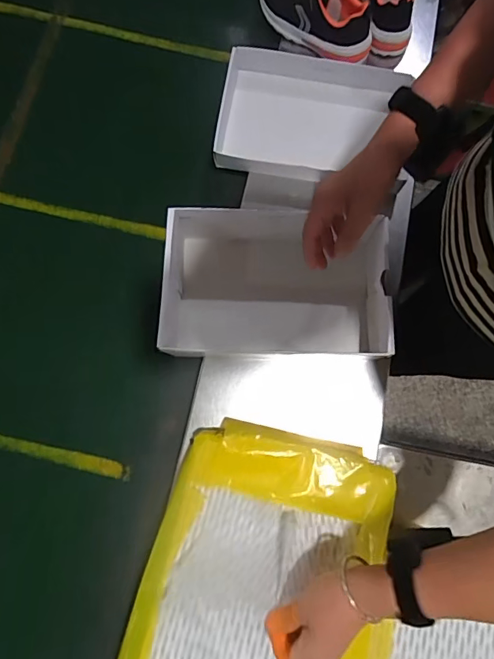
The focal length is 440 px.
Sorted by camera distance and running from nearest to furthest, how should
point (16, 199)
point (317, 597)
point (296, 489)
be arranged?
point (317, 597) < point (296, 489) < point (16, 199)

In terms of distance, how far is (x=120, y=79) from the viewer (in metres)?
0.805

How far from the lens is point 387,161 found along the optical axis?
0.410 metres

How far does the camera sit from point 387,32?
67.0cm

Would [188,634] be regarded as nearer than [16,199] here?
Yes

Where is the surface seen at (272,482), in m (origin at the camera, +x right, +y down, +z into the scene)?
(0.034, 0.182, 0.561)

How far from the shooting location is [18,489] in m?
0.770

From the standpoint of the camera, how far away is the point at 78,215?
732 millimetres

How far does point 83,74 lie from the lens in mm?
796

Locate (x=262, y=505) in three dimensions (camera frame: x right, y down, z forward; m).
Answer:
(0.022, 0.216, 0.581)

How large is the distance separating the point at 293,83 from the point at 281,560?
27.72 inches

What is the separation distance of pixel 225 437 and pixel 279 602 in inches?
7.33

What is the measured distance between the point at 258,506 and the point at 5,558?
42.3cm

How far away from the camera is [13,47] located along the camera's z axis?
83.8 cm

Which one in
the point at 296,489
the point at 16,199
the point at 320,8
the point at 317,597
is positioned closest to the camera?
the point at 317,597

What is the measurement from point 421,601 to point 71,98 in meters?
0.937

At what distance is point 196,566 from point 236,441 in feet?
0.482

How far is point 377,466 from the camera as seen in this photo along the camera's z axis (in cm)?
57.8

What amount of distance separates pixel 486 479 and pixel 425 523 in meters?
0.106

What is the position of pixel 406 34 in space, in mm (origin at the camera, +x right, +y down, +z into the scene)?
(268, -497, 676)

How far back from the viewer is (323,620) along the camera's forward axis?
48.9cm

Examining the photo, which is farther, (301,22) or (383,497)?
(301,22)
